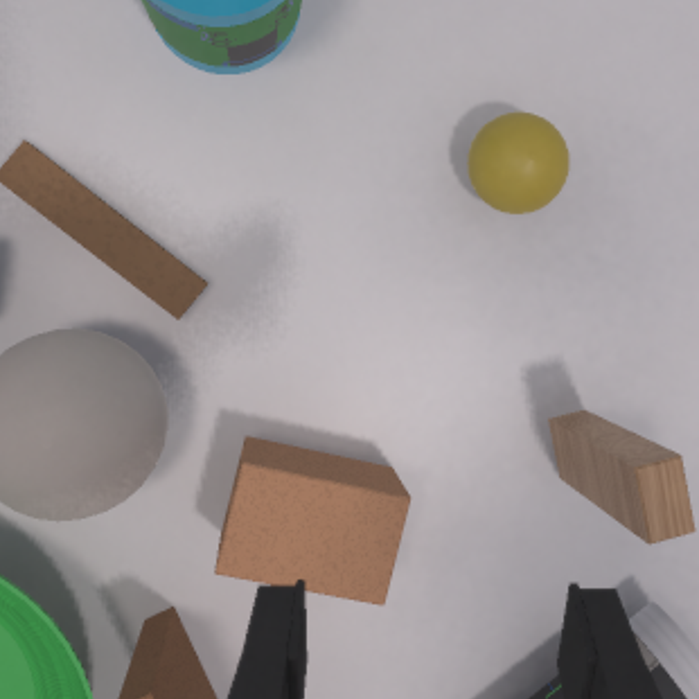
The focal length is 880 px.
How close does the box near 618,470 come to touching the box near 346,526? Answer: 7 centimeters
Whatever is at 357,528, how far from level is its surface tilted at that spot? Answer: 0 degrees
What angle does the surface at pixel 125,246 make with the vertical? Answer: 90 degrees
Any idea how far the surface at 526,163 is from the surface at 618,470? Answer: 11 centimeters
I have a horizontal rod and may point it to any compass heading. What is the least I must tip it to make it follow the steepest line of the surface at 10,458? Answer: 24 degrees
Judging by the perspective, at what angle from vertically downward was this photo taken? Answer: 8 degrees
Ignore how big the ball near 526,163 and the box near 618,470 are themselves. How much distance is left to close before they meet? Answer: 9 centimeters
